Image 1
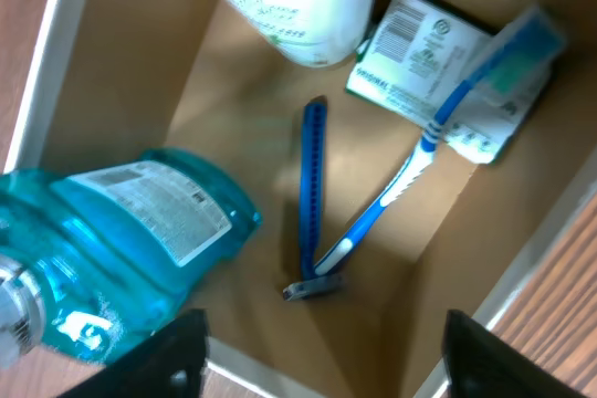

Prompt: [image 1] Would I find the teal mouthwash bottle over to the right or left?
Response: Left.

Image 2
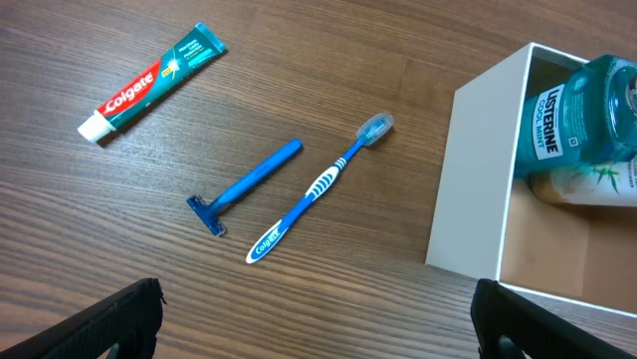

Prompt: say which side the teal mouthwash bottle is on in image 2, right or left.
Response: Right.

